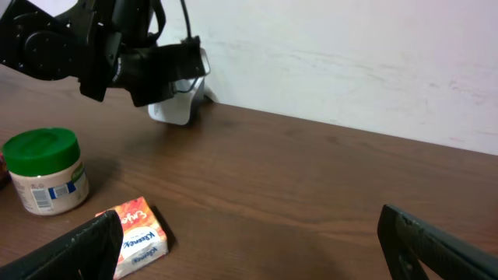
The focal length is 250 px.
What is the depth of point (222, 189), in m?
0.36
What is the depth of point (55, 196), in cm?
27.0
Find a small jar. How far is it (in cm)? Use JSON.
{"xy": [45, 167], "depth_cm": 25.2}
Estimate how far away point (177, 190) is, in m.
0.34
